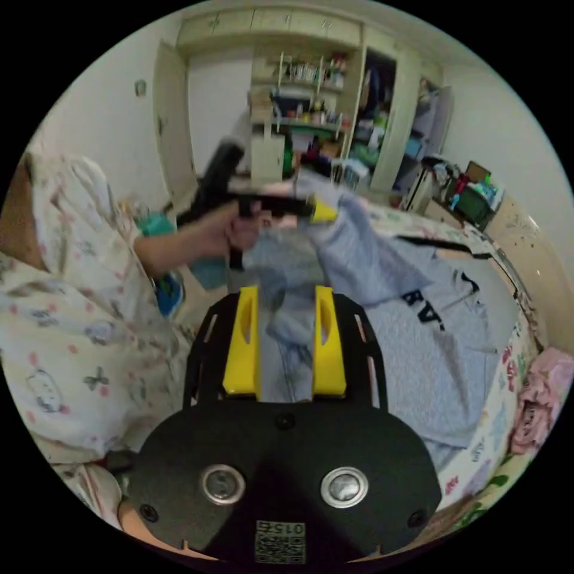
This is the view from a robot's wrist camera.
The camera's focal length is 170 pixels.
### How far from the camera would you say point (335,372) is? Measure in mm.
65

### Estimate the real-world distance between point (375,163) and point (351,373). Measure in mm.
2838

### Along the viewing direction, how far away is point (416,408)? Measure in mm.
200

